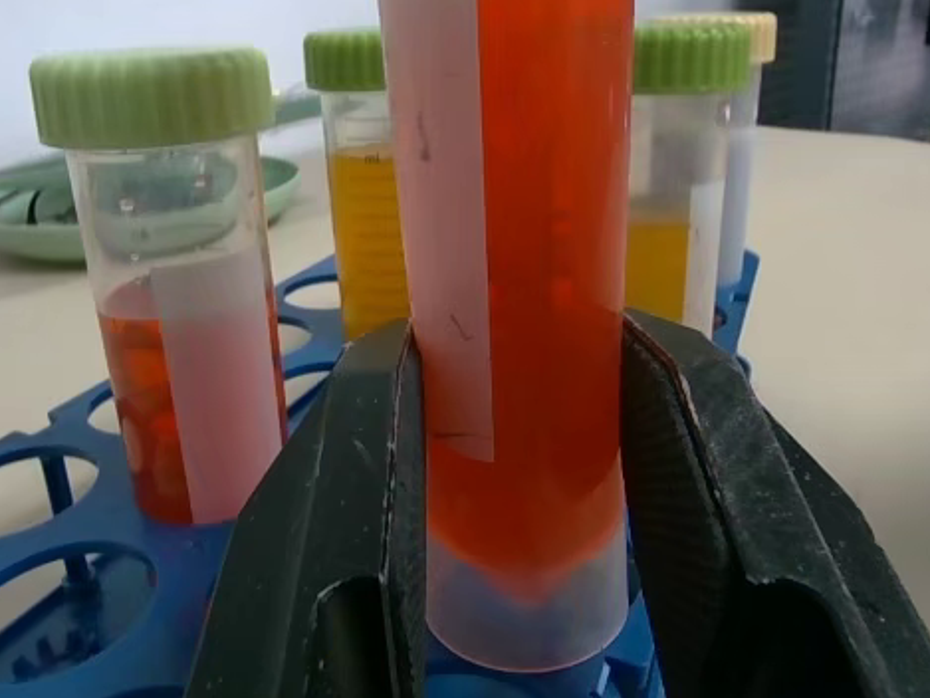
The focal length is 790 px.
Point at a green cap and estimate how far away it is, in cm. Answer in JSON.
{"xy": [141, 100], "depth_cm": 10.6}
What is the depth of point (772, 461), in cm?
6.7
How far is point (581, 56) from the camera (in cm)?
7.9
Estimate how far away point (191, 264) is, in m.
0.115
